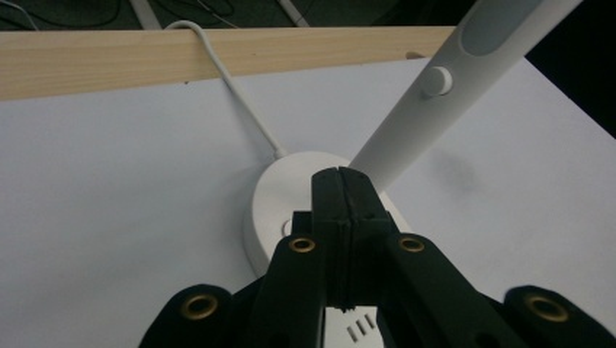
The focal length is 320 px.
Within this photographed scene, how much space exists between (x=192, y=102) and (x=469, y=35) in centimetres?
20.7

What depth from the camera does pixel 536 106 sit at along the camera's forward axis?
1.502 ft

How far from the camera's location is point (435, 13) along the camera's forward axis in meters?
1.312

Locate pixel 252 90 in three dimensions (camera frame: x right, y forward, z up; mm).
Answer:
(-49, 276, 73)

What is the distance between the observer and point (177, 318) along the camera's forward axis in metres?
0.053

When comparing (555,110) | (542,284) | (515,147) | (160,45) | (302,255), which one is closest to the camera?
(302,255)

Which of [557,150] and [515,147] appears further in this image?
[557,150]

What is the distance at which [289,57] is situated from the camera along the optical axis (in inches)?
14.10

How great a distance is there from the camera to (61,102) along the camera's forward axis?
209mm

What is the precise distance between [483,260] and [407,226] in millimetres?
102

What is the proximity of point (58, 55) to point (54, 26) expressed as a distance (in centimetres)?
122.8

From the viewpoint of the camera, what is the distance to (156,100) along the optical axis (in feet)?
0.772

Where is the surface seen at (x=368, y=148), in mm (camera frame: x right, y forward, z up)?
(27, 143, 12)

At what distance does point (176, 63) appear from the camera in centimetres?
29.5

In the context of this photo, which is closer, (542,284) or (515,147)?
(542,284)

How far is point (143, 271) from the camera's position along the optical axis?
17.1 cm

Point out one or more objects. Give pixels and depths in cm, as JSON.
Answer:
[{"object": "stem", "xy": [436, 93], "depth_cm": 10.6}]

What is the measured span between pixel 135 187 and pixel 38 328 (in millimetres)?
82
